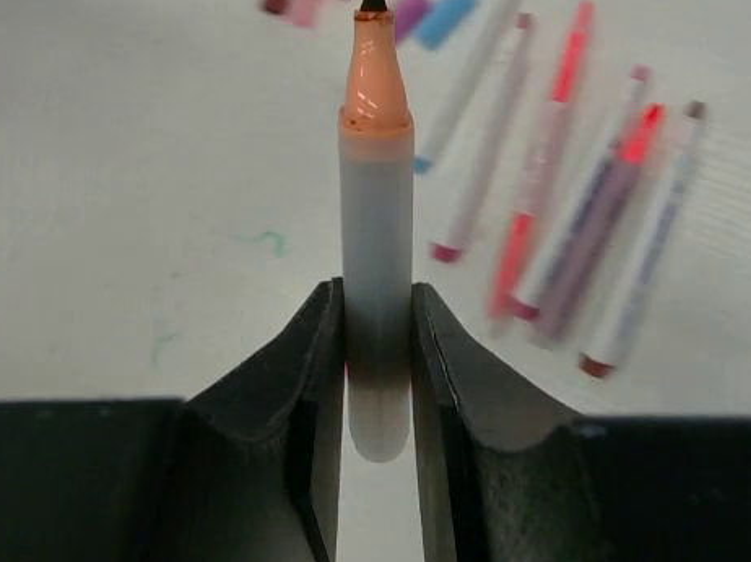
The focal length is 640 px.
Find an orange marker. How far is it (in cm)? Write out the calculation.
Pixel: (376, 124)
Edges: (342, 220), (412, 220)
Apparent span = 412 - 342 = 70 px
Physical span ≈ 1.3 cm
Depth = focal length × physical span / apparent span = 640 × 1.3 / 70 = 11.9 cm
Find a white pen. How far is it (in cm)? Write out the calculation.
Pixel: (603, 354)
Edges: (595, 375), (705, 106)
Apparent span = √((705 - 595)² + (375 - 106)²) = 291 px
Physical span ≈ 11.2 cm
Depth = focal length × physical span / apparent span = 640 × 11.2 / 291 = 24.6 cm
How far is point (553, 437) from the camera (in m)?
0.036
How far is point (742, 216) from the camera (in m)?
0.235
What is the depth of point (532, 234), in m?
0.262
